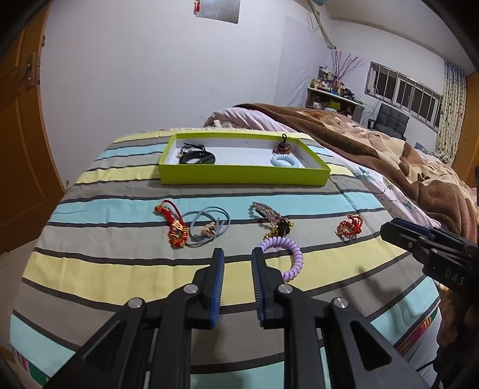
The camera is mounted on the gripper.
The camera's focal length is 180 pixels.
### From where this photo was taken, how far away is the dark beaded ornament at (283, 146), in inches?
Estimated at 15.0 in.

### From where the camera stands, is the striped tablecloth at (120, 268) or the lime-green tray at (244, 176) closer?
The striped tablecloth.

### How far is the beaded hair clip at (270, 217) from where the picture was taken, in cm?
22.2 cm, roughly.

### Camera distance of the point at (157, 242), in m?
The point at (157, 242) sits about 0.182 m away.

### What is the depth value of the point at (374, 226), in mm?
Roughly 229 mm from the viewpoint.

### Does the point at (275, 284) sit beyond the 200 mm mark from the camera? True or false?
false

